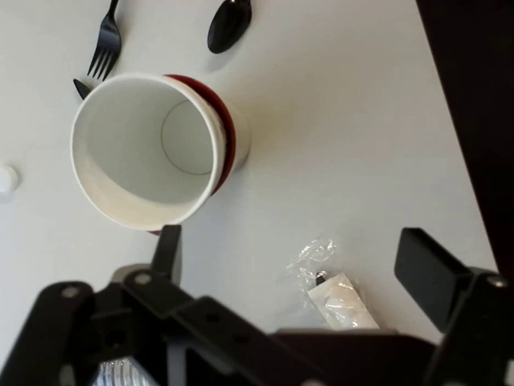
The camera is 36cm above the tabletop.
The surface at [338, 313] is 2cm above the tabletop.
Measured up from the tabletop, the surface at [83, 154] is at 14cm.
